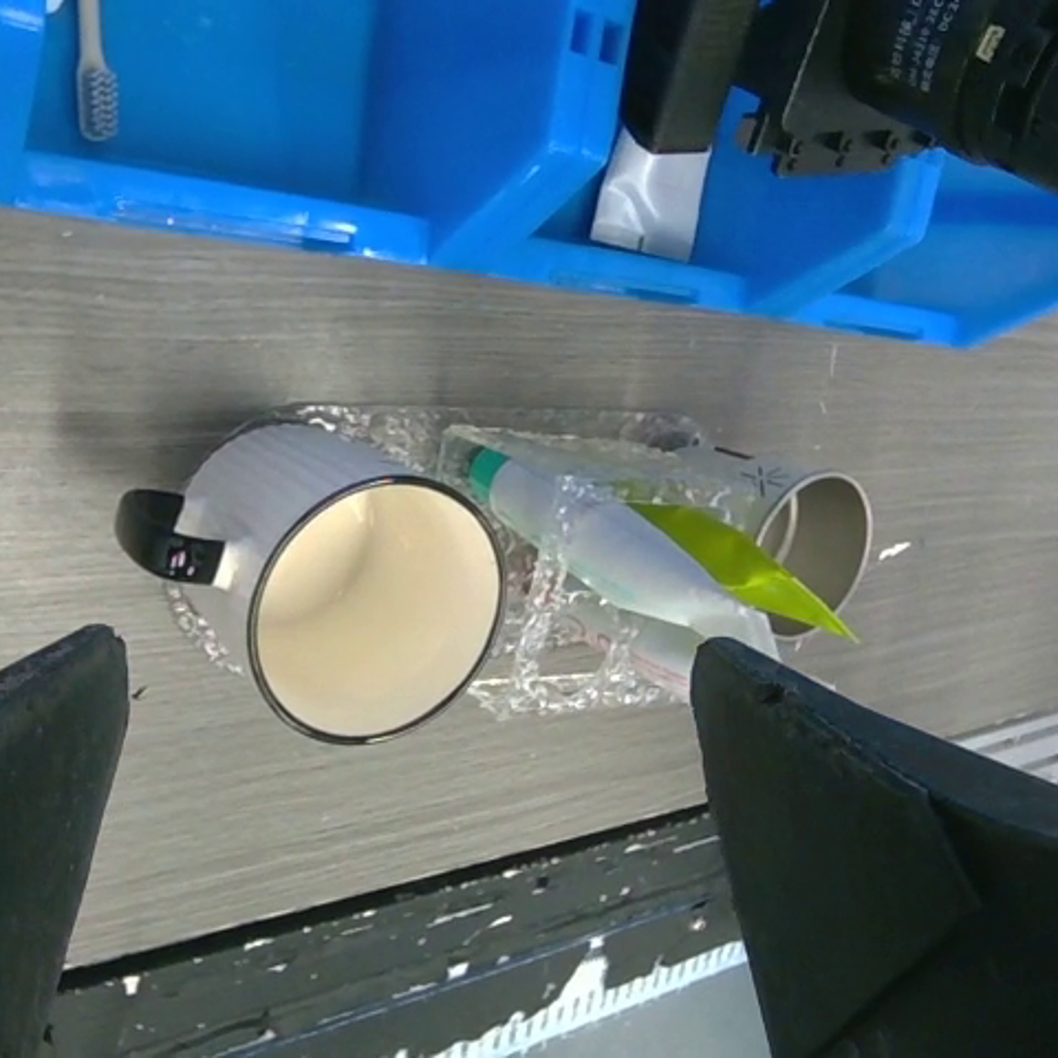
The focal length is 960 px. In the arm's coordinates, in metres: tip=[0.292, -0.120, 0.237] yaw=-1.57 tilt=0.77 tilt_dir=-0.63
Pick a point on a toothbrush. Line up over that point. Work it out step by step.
Toothbrush: at (95, 76)
Where the gripper would land: (101, 436)
Offset right in the picture: about 0.005 m
Offset up in the picture: about 0.115 m
Picture right, in the arm's axes = (cos(yaw), sin(yaw)) = (cos(-1.57), sin(-1.57)) = (0.001, -1.000)
Picture up, in the arm's axes = (-sin(yaw), cos(yaw)) = (1.000, 0.001)
Move = offset right * picture right + offset up * picture up = 0.005 * (0.001, -1.000) + 0.115 * (1.000, 0.001) = (0.115, -0.005) m
Goal = tip + move = (0.292, -0.120) + (0.115, -0.005) = (0.407, -0.125) m
Distance to move = sqrt(0.115^2 + (-0.005)^2) = 0.115 m
Lined up before the move (within 0.02 m)? 0.115 >= 0.02, so no
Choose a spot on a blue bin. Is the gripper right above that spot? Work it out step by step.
Blue bin: at (386, 131)
Where the gripper would land: (101, 436)
Offset right in the picture: about 0.104 m
Offset up in the picture: about 0.105 m
Picture right, in the arm's axes = (cos(yaw), sin(yaw)) = (cos(-1.57), sin(-1.57)) = (0.001, -1.000)
Picture up, in the arm's axes = (-sin(yaw), cos(yaw)) = (1.000, 0.001)
Move = offset right * picture right + offset up * picture up = 0.104 * (0.001, -1.000) + 0.105 * (1.000, 0.001) = (0.105, -0.104) m
Goal = tip + move = (0.292, -0.120) + (0.105, -0.104) = (0.397, -0.224) m
Distance to move = sqrt(0.105^2 + (-0.104)^2) = 0.148 m
Lined up (within 0.02 m)? 0.148 >= 0.02, so no
